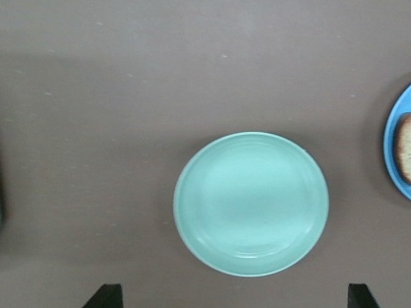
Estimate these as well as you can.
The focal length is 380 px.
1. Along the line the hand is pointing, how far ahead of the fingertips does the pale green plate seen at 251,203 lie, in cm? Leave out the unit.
34.8
